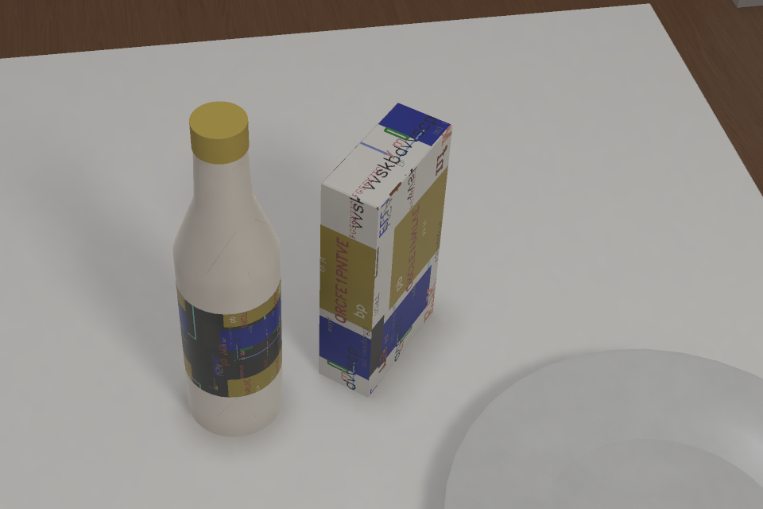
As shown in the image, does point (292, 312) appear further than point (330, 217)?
Yes

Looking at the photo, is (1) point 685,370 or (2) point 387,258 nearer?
(2) point 387,258

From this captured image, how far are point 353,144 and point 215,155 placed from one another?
1.155ft

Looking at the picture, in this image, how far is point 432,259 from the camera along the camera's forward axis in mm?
836

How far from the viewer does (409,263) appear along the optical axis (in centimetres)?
79.8

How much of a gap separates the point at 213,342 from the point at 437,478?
164 millimetres

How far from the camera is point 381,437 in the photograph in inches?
31.96

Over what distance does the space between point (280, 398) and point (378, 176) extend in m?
0.172

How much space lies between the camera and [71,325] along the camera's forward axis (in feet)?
2.837

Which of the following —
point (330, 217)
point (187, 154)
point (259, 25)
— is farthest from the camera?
point (259, 25)

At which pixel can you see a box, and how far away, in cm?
(381, 246), 73.9 cm

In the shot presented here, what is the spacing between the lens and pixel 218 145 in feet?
2.149

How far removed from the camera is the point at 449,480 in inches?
30.01

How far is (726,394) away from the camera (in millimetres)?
825

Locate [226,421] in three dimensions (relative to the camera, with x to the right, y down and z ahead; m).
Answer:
(-0.095, 0.102, 0.796)

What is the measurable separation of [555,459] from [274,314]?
0.198 m

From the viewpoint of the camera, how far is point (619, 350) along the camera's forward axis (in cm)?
83.8

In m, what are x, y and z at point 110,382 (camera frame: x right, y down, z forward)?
(-0.174, 0.082, 0.833)
